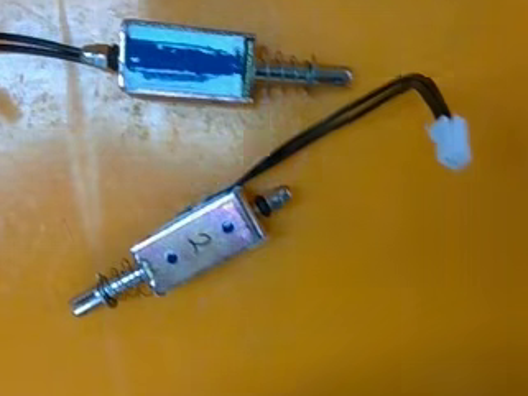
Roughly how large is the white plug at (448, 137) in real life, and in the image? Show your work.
Actual size ≈ 1.3 cm
Edges: (446, 118), (453, 170)
Size in the image = √((453 − 446)² + (170 − 118)²) = 52 px
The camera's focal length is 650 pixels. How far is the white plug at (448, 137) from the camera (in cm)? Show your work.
Distance = focal length × actual size ÷ size in the image = 650 × 1.3 ÷ 52 = 16.2 cm
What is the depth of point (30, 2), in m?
0.154
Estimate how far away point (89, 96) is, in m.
0.159
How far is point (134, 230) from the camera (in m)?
0.167
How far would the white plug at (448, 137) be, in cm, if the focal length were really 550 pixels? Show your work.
Distance = focal length × actual size ÷ size in the image = 550 × 1.3 ÷ 52 = 13.8 cm
